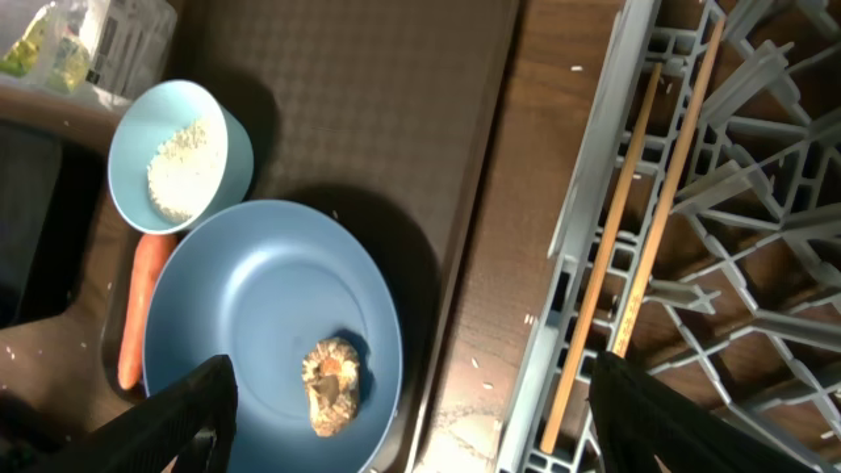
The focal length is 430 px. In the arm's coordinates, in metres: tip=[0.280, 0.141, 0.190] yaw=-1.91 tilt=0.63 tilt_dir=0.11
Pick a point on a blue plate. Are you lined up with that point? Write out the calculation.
Blue plate: pixel (272, 284)
Going straight down, the gripper lands at: (508, 324)
Offset right in the picture ≈ -0.179 m
Offset up in the picture ≈ 0.026 m
Picture right, in the arm's axes = (cos(yaw), sin(yaw)) = (cos(-1.91), sin(-1.91)) = (-0.333, -0.943)
Picture up, in the arm's axes = (-sin(yaw), cos(yaw)) = (0.943, -0.333)
Move = offset right × picture right + offset up × picture up = -0.179 × (-0.333, -0.943) + 0.026 × (0.943, -0.333) = (0.084, 0.160) m
New position = tip + move = (0.280, 0.141) + (0.084, 0.160) = (0.364, 0.301) m
Length of the move = √(0.084² + 0.160²) = 0.181 m
Lined up (within 0.02 m)? 0.181 ≥ 0.02, so no
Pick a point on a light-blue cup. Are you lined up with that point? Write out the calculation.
Light-blue cup: pixel (176, 103)
Going straight down, the gripper lands at: (508, 324)
Offset right in the picture ≈ -0.255 m
Offset up in the picture ≈ 0.171 m
Picture right, in the arm's axes = (cos(yaw), sin(yaw)) = (cos(-1.91), sin(-1.91)) = (-0.333, -0.943)
Picture up, in the arm's axes = (-sin(yaw), cos(yaw)) = (0.943, -0.333)
Move = offset right × picture right + offset up × picture up = -0.255 × (-0.333, -0.943) + 0.171 × (0.943, -0.333) = (0.246, 0.184) m
New position = tip + move = (0.280, 0.141) + (0.246, 0.184) = (0.526, 0.325) m
Length of the move = √(0.246² + 0.184²) = 0.307 m
Lined up (within 0.02 m)? 0.307 ≥ 0.02, so no
